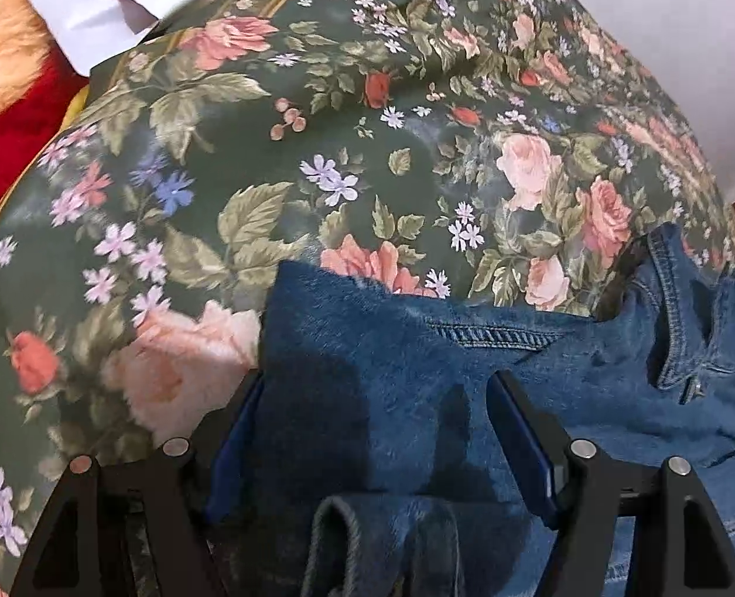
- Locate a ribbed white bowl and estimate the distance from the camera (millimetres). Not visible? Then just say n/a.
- n/a
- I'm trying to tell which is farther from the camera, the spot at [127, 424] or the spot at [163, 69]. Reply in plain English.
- The spot at [163, 69], by depth.
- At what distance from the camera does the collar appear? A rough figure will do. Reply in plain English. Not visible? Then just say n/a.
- The collar sits about 155 mm away.
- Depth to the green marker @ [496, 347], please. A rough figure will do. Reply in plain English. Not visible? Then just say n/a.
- n/a
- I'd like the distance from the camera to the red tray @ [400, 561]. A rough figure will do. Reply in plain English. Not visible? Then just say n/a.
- n/a
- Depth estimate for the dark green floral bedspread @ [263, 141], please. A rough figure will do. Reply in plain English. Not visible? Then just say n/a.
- The camera is 137 mm from the dark green floral bedspread @ [263, 141].
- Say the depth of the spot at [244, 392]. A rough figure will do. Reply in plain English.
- The depth is 98 mm.
